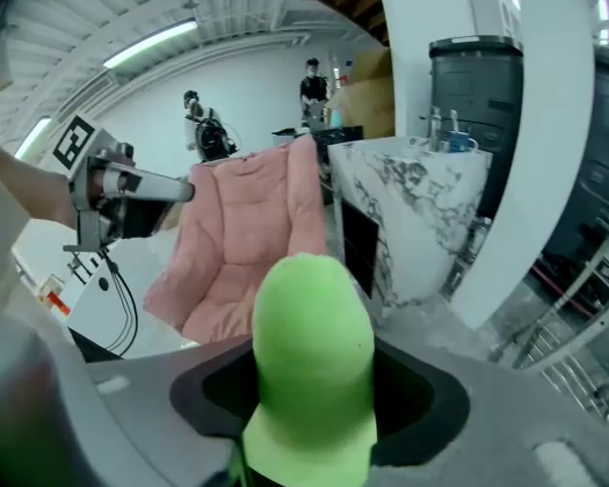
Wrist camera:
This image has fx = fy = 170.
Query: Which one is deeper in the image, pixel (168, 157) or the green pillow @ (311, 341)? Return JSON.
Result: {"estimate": "pixel (168, 157)"}
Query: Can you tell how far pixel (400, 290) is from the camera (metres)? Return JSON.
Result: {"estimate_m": 0.639}
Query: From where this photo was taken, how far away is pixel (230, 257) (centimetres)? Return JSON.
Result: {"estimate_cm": 79.5}
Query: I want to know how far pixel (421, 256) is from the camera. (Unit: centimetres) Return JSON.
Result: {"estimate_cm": 54.9}
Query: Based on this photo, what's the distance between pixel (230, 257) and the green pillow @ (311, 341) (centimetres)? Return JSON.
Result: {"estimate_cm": 81.9}
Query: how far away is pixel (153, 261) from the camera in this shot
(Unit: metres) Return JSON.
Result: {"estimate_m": 1.626}
